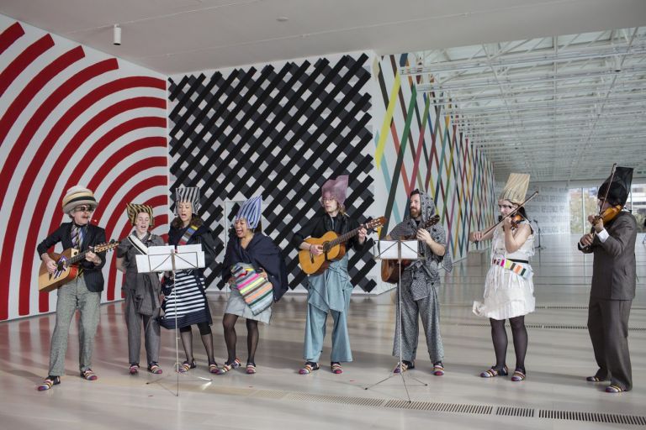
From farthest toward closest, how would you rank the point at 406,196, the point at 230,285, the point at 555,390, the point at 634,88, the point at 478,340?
the point at 634,88
the point at 406,196
the point at 478,340
the point at 230,285
the point at 555,390

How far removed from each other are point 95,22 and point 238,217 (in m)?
3.99

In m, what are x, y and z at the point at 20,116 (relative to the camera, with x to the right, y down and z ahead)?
(-3.45, -1.13, 6.77)

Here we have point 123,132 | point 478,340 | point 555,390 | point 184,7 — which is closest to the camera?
point 555,390

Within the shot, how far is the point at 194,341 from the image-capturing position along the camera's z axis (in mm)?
5234

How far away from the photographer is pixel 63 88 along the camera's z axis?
7.32 meters

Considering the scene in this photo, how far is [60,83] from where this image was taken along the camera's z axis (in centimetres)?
727

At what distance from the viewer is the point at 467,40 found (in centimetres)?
789

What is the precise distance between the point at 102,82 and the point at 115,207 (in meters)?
1.68

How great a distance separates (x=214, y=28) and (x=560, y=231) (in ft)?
115

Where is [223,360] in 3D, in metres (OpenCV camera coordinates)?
(-0.75, 1.10, 4.48)

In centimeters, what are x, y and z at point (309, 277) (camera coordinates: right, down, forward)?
(-9, 43, 408)

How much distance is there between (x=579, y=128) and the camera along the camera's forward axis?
1709 cm

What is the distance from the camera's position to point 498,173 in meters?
29.8

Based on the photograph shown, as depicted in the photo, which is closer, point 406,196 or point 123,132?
point 123,132

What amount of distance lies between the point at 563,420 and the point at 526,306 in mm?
811

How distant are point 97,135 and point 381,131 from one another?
3.86 meters

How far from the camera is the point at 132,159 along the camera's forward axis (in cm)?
848

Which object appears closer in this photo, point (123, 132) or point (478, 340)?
point (478, 340)

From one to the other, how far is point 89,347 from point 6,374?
0.72m

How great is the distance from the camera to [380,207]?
26.7 feet

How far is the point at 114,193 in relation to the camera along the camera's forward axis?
8148 millimetres

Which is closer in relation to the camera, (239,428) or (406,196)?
(239,428)
